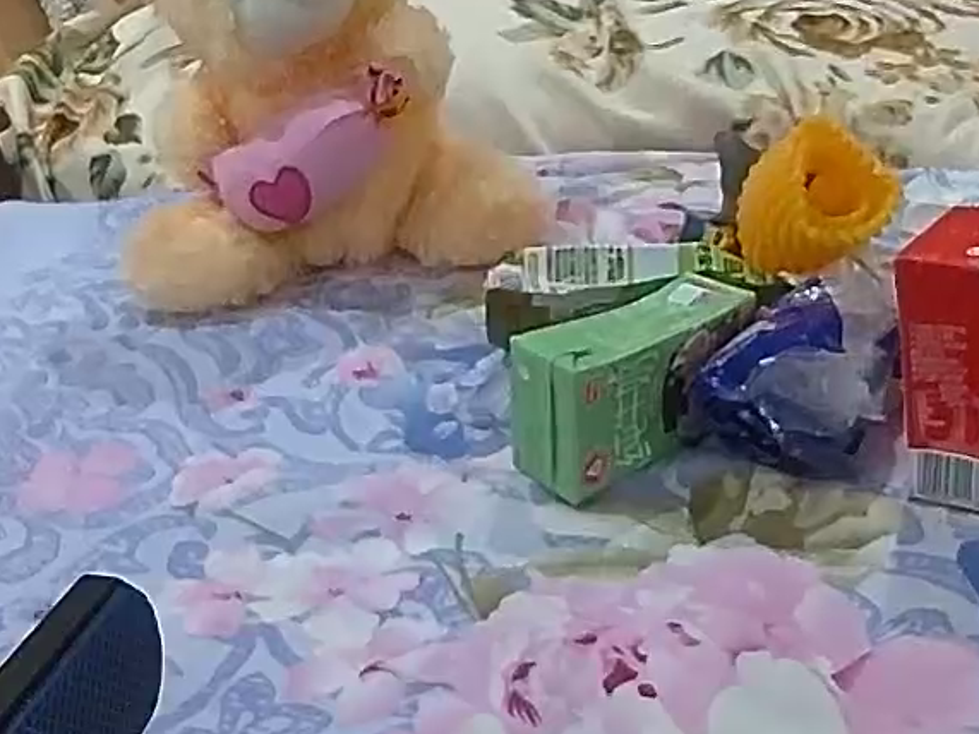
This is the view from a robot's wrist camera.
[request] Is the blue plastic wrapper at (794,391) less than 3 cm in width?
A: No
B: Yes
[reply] A
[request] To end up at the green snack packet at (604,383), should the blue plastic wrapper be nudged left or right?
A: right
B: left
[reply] B
